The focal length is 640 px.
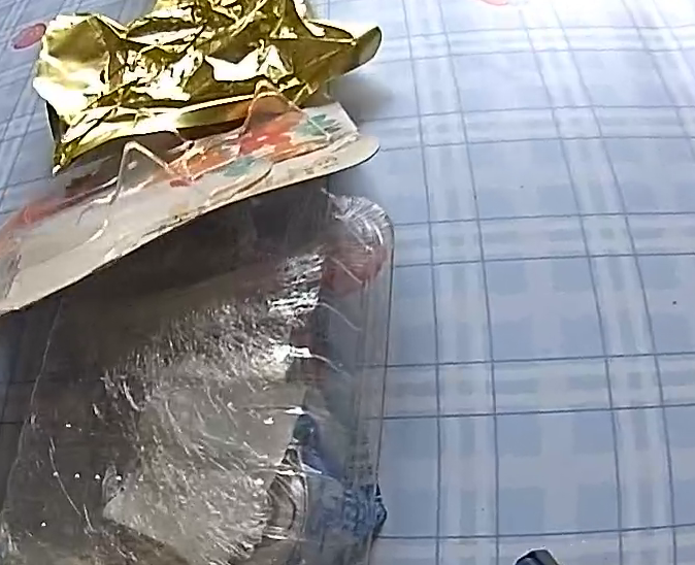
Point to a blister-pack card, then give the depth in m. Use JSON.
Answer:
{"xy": [144, 217], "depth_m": 0.173}

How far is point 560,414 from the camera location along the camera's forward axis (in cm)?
17.0

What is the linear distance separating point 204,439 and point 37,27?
32.1 centimetres

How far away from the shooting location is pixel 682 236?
0.626ft

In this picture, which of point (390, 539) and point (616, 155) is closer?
point (390, 539)

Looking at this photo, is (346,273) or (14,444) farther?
(14,444)

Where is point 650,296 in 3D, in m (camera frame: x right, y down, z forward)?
(0.095, 0.001, 0.183)

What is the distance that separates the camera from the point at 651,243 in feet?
0.628

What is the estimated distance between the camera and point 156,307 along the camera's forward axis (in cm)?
16.7

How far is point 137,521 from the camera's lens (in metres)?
0.135

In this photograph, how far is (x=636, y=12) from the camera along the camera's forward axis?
247 mm

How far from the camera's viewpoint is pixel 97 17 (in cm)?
26.6

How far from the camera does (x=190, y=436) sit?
0.144 metres

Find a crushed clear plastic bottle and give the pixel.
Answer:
(198, 496)

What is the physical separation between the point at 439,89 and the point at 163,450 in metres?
0.172

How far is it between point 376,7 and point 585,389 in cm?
19.3

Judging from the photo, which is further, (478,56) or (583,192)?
(478,56)

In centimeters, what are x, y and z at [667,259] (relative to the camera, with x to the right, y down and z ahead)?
(10.4, -1.1, 18.8)

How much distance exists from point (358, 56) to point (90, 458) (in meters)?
0.172
